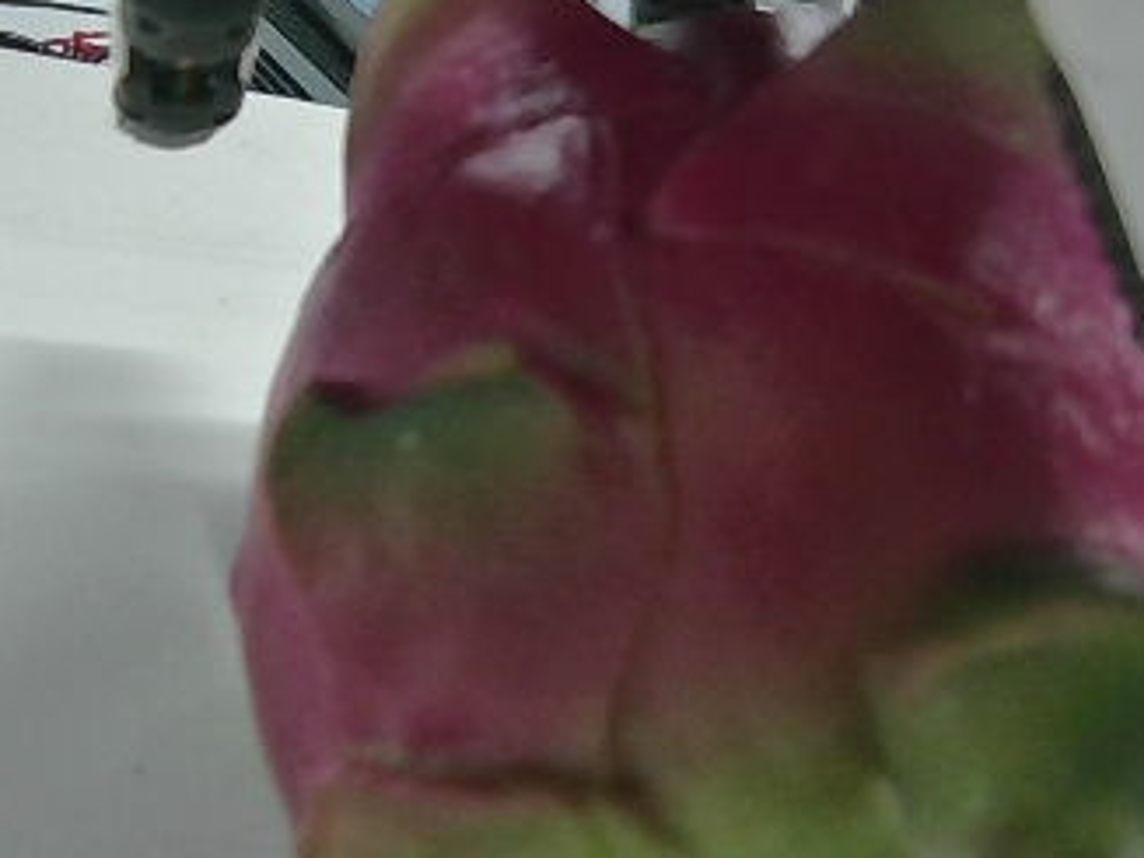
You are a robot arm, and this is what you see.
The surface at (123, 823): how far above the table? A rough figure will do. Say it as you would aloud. Zero centimetres
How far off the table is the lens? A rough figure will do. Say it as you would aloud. Twelve centimetres
